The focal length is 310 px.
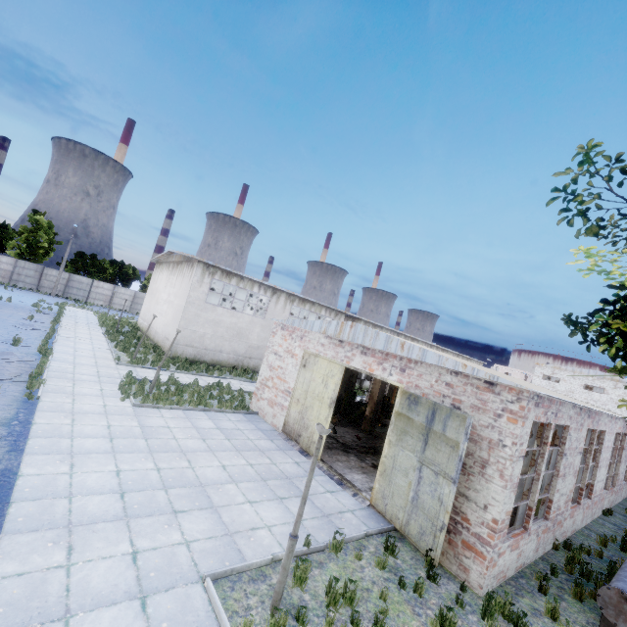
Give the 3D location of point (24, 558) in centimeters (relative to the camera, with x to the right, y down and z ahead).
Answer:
(-483, 409, 523)

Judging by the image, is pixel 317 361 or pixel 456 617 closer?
pixel 456 617

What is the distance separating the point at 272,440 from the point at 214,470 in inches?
162

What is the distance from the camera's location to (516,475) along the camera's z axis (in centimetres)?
788

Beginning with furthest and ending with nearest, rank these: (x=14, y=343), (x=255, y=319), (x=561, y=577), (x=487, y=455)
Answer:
(x=255, y=319), (x=14, y=343), (x=561, y=577), (x=487, y=455)

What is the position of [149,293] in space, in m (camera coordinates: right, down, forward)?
(-18.65, -2.28, 35.62)

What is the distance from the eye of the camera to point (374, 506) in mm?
9977

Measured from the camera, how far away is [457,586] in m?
7.55

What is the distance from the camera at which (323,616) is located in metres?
5.72

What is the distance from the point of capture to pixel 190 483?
8688 mm

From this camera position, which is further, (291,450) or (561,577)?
(291,450)

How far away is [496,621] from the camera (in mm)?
6414

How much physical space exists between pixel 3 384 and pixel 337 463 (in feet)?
42.5

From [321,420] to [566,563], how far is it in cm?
882

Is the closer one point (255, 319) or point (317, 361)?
point (317, 361)

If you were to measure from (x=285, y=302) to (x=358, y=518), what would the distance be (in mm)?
21727

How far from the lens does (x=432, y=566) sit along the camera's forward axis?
747 cm

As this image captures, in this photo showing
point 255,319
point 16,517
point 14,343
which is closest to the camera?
point 16,517

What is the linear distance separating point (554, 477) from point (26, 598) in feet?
44.3

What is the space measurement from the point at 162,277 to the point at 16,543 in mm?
30112

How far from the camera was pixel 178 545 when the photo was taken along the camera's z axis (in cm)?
643

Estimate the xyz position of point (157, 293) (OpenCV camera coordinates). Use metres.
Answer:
(-16.20, -2.08, 32.50)

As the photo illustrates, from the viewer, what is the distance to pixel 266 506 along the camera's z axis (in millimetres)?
8641
